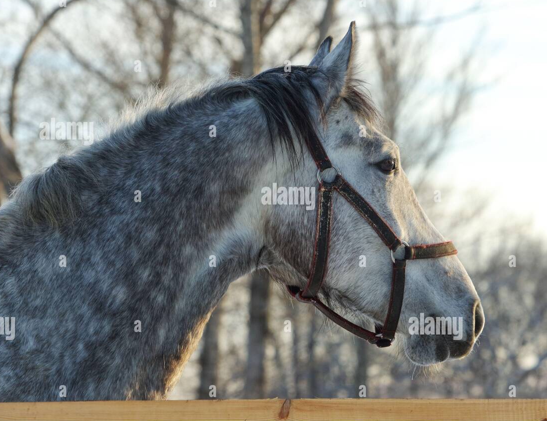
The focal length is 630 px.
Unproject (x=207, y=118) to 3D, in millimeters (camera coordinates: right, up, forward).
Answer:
(-339, 470, 3213)

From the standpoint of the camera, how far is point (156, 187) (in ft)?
9.83

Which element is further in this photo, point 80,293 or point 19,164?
point 19,164

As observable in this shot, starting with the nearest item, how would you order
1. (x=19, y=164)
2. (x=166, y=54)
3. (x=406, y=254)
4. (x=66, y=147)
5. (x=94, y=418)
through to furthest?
1. (x=94, y=418)
2. (x=406, y=254)
3. (x=66, y=147)
4. (x=19, y=164)
5. (x=166, y=54)

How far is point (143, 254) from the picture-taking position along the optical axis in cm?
289

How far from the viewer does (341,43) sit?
3.29 m

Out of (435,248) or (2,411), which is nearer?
(2,411)

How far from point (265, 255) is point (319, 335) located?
17.4 m

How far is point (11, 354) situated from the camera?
275 centimetres

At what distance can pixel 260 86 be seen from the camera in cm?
324

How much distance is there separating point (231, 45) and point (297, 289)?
10984 millimetres

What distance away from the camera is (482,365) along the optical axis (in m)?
14.4

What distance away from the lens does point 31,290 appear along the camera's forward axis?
9.30 ft

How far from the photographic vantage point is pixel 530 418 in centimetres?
253

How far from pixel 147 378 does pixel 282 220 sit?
0.97m

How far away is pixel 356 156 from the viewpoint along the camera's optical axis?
3169 mm

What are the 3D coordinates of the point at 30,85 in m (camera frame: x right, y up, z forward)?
(-5.41, 2.79, 14.15)

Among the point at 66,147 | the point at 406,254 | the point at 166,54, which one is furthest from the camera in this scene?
the point at 166,54

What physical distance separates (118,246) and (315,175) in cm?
100

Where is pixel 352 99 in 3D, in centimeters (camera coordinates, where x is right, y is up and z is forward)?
(42, 58, 330)

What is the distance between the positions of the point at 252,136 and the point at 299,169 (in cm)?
29

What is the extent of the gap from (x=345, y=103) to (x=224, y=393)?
16.6 meters
